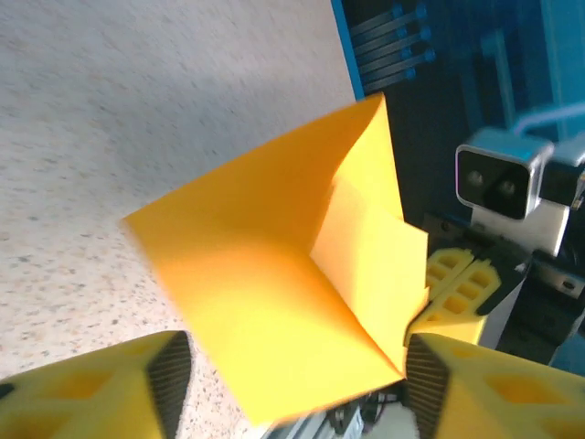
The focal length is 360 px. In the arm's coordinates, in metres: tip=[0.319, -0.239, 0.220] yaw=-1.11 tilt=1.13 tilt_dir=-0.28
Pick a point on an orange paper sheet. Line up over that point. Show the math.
Orange paper sheet: at (297, 338)
Spot straight below the gripper: (14, 326)
Error right in the image: about 0.034 m
Error up in the image: about 0.000 m
Image right, in the arm's axes = (cos(yaw), sin(yaw)) = (cos(-1.11), sin(-1.11)) = (0.445, -0.896)
Image up, in the arm's axes = (-sin(yaw), cos(yaw)) = (0.896, 0.445)
Move = error right * image right + error up * image up = 0.034 * (0.445, -0.896) + 0.000 * (0.896, 0.445) = (0.015, -0.030) m
Target = tip + move = (0.319, -0.239) + (0.015, -0.030) = (0.334, -0.269) m
Length of the move = sqrt(0.015^2 + (-0.030)^2) = 0.034 m
Lined up already (within 0.02 m)? 0.034 >= 0.02, so no
